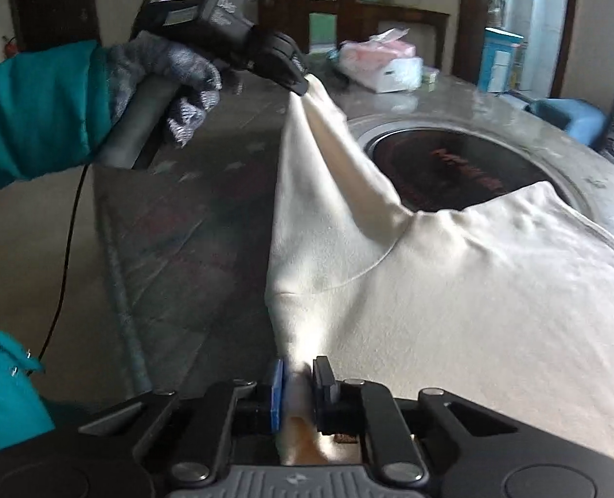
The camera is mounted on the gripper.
How much distance separates the camera from the round table at (180, 244)? Use cm. Leave out the unit.
Answer: 25.0
Give the 3D distance separating the cream garment at (466, 292) and the round table at (180, 244). Use cm. Leave out the unit.
Answer: 19.8
Guess how far the cream garment at (466, 292) is from the lens. Use cm. Leave out the unit.
Answer: 21.1
In three-dimensional space, how far apart are pixel (237, 23) and pixel (599, 271)? Use cm. Leave out the unit.
Answer: 34.1
Would pixel (286, 244) be more than 40cm from the camera in this shot? Yes or no?
Answer: No
